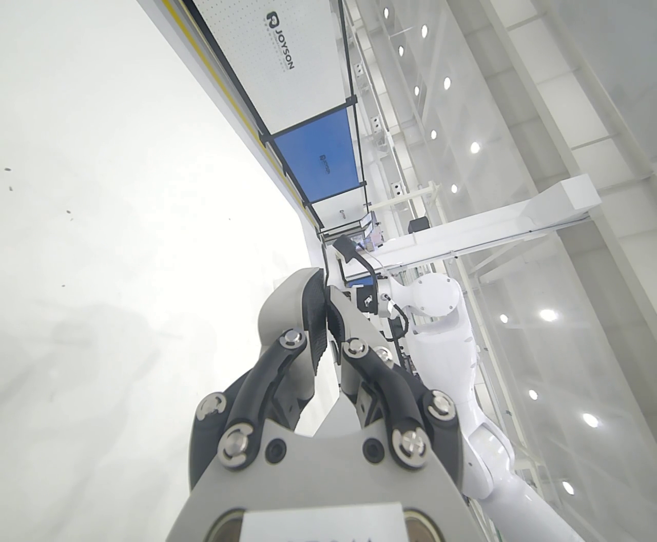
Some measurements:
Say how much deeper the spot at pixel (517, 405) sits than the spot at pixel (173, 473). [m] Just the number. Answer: 4.53
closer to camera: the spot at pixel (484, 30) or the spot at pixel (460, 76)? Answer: spot at pixel (484, 30)
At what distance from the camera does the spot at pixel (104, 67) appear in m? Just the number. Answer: 0.19
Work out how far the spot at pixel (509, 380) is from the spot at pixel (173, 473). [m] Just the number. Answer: 6.40
